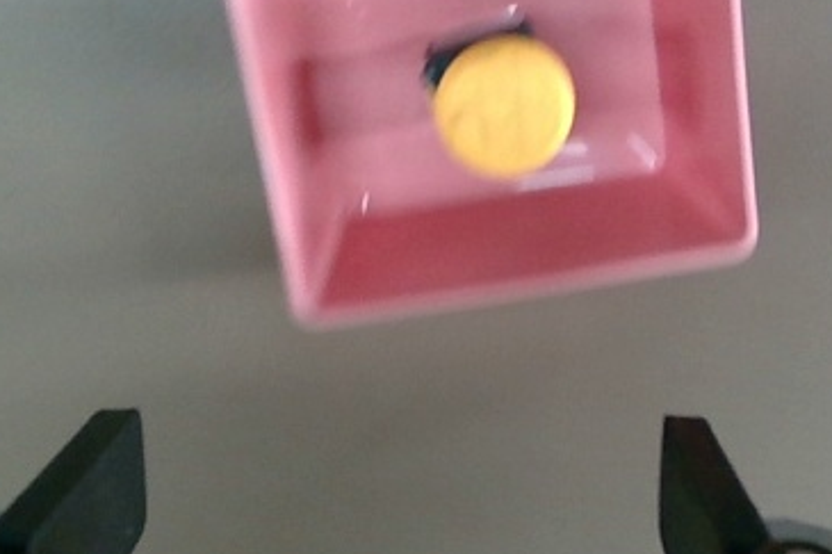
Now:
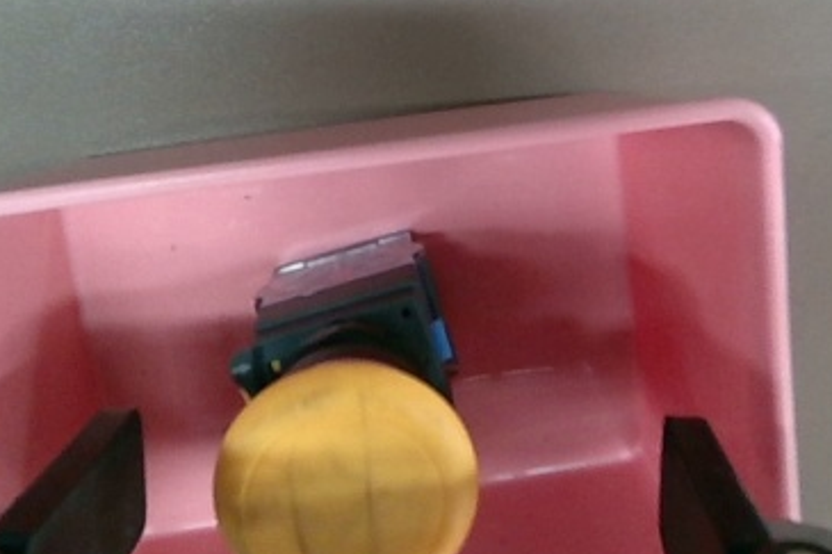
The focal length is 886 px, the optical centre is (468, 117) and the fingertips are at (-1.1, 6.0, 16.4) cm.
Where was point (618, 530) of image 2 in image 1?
[649, 199]
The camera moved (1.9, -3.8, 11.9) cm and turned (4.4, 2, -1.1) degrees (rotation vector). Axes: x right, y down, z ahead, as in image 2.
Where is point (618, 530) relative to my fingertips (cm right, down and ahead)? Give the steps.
Same point in image 1: (649, 199)
Lens distortion: small
Corrected for the turn = (649, 199) rotated by (-4.4, -2, 1.1) degrees = (616, 271)
Parallax in y = 271 − 530 = -259 px
Pixels from centre = 271 − 117 = 154 px
Depth = (focal length × move down − pixels from centre × move ahead) ÷ parallax = (886 × (-3.8) − 154 × 11.9) ÷ (-259) = (-3366.8 − 1832.6) ÷ (-259) = -5199.4 ÷ (-259) = 20.1 cm
Right of the camera = (x − centre x) × depth ÷ focal length = (618 − 468) × 20.1 ÷ 886 = 3.4 cm
Down from the camera = (y − centre y) × depth ÷ focal length = (530 − 117) × 20.1 ÷ 886 = 9.4 cm
Offset = (right, down, depth) − fingertips = (3.4, 9.4, 20.1) − (-1.1, 6.0, 16.4) = (4.5, 3.4, 3.7) cm
Would the fingertips close on that exact spot? no
